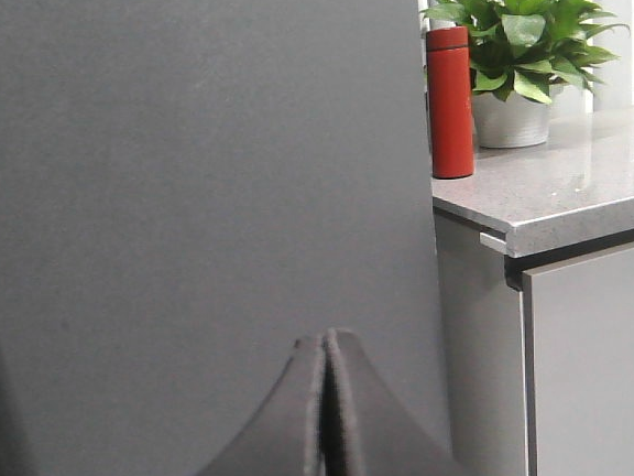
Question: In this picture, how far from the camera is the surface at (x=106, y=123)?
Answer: Approx. 45.2 centimeters

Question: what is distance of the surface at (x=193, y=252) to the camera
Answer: Approx. 50.9 centimeters

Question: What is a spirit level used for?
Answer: It is used to check whether a surface is perfectly horizontal or vertical.

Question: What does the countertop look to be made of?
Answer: It looks like speckled stone or a stone-like material.

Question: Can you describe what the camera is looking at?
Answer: A large, plain dark grey surface fills much of the view. To the right is a speckled counter above a pale cabinet, with a red cylinder and a leafy green plant on top. A blurry dark shape, probably part of the gripper, pokes up from the bottom.

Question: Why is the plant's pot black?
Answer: It isn't black; the pot is white.

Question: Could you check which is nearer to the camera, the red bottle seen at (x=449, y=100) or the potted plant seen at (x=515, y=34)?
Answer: The red bottle

